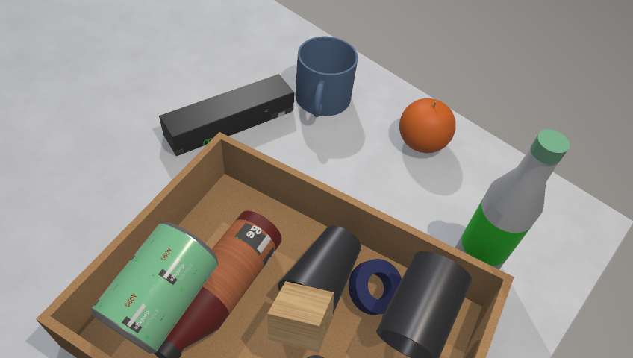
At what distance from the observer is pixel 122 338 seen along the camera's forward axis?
56.3 centimetres

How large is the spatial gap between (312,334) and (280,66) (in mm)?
512

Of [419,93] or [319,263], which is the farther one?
[419,93]

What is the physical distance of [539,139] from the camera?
482mm

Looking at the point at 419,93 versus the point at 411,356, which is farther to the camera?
the point at 419,93

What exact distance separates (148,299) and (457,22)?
2.39 meters

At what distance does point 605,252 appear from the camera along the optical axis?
686mm

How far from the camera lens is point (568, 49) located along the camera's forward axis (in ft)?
8.04

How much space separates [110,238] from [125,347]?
0.15 metres

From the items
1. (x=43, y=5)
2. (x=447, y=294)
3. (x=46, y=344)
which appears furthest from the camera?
(x=43, y=5)

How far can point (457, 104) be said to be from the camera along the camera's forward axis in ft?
7.05

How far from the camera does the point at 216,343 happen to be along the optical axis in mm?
568

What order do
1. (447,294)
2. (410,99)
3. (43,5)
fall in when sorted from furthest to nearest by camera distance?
(43,5)
(410,99)
(447,294)

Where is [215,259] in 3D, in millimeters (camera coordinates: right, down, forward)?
(-102, 81, 515)

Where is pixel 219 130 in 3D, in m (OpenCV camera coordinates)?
(-0.141, -0.071, 0.742)

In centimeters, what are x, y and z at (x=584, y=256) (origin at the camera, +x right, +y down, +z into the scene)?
(35.7, 10.3, 68.0)

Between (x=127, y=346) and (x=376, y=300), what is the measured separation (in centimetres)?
28.1

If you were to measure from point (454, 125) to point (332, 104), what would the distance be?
0.19 m

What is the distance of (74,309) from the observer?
0.53 m

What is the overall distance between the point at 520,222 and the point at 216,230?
36.5 centimetres

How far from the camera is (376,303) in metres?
0.58

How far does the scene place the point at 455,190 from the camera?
73.2cm

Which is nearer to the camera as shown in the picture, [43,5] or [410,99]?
[410,99]
